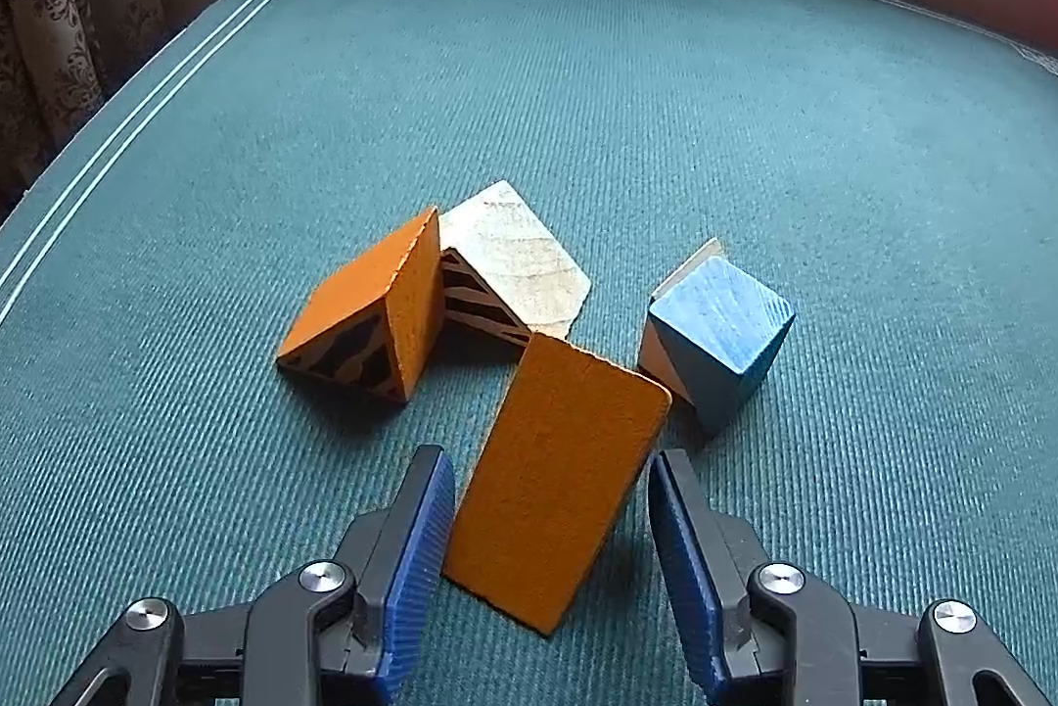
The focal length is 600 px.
- the orange slab at (575,426) width, estimated: 29 mm
- the orange slab at (575,426) distance from lens: 108 mm
